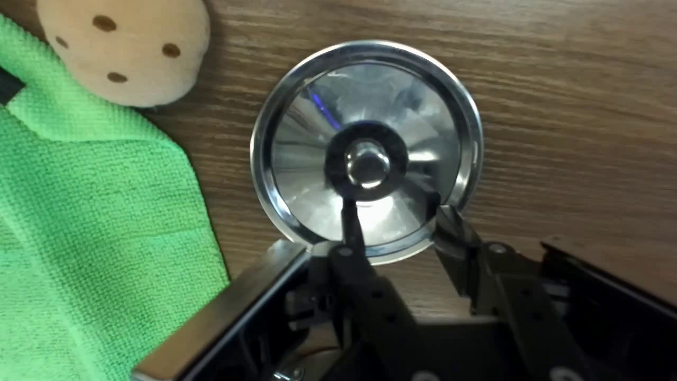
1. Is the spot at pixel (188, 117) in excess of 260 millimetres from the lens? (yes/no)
no
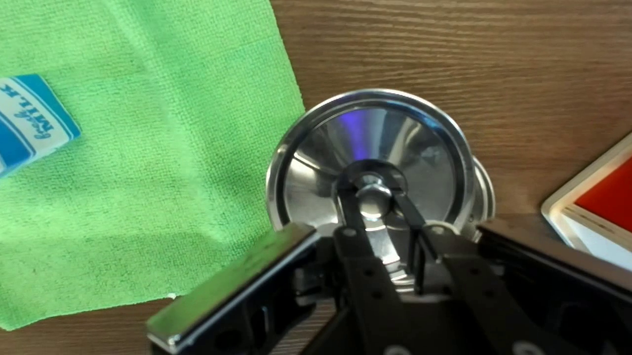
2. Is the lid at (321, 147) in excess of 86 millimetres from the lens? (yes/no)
yes
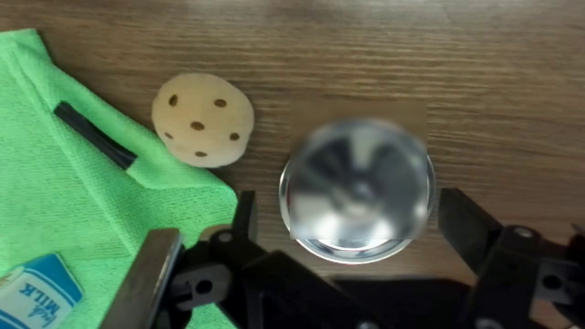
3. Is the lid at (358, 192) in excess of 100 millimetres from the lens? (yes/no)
yes
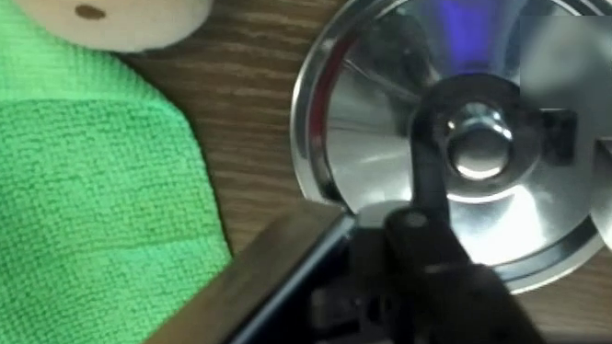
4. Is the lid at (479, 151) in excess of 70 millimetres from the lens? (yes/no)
yes
